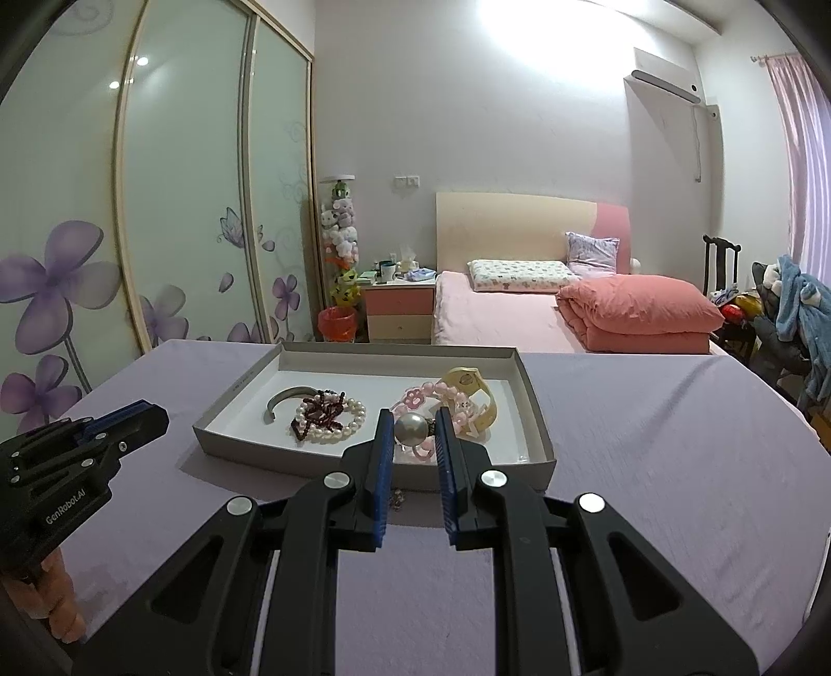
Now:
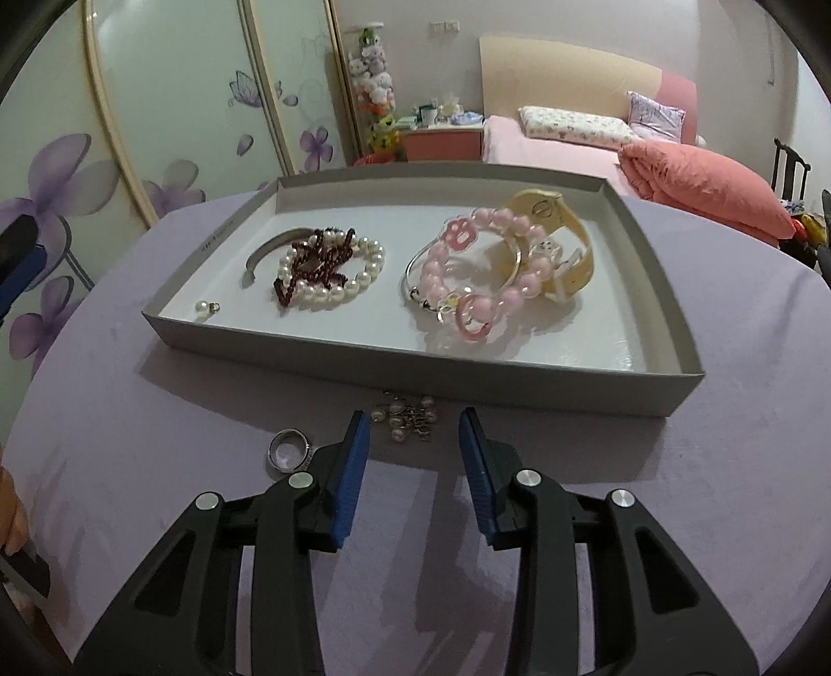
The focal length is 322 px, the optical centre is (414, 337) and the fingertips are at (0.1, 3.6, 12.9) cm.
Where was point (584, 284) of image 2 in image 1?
[490, 423]
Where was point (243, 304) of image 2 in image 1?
[269, 433]
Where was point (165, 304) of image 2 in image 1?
[209, 423]
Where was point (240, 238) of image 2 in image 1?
[256, 384]
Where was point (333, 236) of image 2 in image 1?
[330, 396]
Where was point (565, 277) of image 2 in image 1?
[476, 422]
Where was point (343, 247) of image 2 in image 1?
[337, 404]
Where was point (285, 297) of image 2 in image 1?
[301, 434]
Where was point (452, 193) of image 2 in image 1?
[408, 366]
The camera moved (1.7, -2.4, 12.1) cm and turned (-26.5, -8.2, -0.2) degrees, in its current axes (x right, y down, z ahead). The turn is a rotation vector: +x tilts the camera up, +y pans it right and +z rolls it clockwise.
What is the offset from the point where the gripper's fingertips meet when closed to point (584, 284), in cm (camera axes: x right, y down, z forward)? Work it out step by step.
Same point in image 1: (490, 423)
Lens distortion: too large to triangulate
Estimated depth ≈ 16.2 cm
Right of the camera ≈ 9.6 cm
Down from the camera ≈ -3.0 cm
From the fingertips = (right, down, depth) - fingertips = (9.6, -3.0, 16.2) - (0.1, 3.6, 12.9) = (9.5, -6.6, 3.3) cm
Between the fingers? no
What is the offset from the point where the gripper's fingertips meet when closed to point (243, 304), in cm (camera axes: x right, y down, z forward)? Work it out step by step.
Same point in image 1: (269, 433)
Lens distortion: significant, but it mostly cancels in the depth
Corrected for the turn = (269, 433) rotated by (26.5, 8.2, 0.2) degrees = (325, 279)
Parallax in x = 325 - 243 = 82 px
Pixels from centre = 325 - 414 = -89 px
Depth = (focal length * move right - pixels from centre * move ahead) / parallax = (322 * 1.7 - (-89) * 12.1) / 82 = (547.4 - (-1076.9)) / 82 = 1624.3 / 82 = 19.8 cm
Right of the camera ≈ -11.7 cm
Down from the camera ≈ -2.3 cm
From the fingertips = (right, down, depth) - fingertips = (-11.7, -2.3, 19.8) - (0.1, 3.6, 12.9) = (-11.8, -5.9, 6.9) cm
Between the fingers? no
